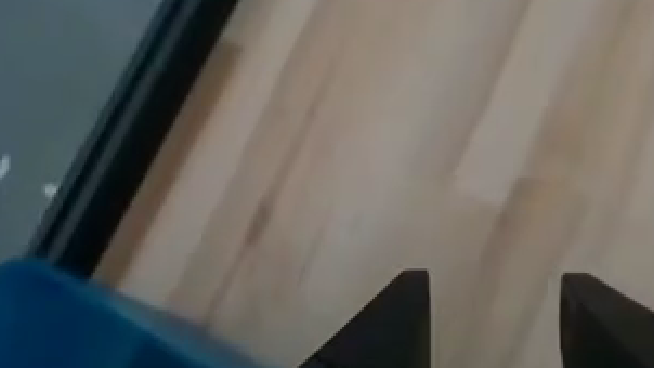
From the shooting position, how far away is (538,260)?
22.3 centimetres

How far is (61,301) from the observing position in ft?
0.81

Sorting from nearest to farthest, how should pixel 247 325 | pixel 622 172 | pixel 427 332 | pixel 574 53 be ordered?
pixel 427 332, pixel 622 172, pixel 574 53, pixel 247 325

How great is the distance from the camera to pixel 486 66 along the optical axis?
10.07 inches

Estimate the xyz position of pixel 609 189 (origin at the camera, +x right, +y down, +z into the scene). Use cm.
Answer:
(9.3, 0.2, 21.9)

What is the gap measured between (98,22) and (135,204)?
60.63 inches

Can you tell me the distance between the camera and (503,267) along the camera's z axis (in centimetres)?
22.9

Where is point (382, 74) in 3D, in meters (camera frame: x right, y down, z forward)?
(0.023, -0.043, 0.277)

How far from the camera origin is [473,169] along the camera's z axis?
24.5 cm

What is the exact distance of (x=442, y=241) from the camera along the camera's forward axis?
9.55 inches

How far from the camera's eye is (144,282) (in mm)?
302

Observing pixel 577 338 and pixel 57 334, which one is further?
pixel 57 334

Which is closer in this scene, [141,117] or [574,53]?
[574,53]

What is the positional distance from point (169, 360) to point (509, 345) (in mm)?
131

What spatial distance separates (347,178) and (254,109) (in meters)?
0.06

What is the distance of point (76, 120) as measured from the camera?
1.67m

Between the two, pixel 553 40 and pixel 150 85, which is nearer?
pixel 553 40

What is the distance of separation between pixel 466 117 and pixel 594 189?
5.5 cm

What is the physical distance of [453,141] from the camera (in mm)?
252

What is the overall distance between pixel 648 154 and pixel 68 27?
1.76m

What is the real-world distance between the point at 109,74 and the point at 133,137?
142.8 centimetres

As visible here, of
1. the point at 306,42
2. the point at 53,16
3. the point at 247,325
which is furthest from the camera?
the point at 53,16

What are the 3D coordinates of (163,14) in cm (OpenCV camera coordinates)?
(-6.8, -7.3, 31.7)
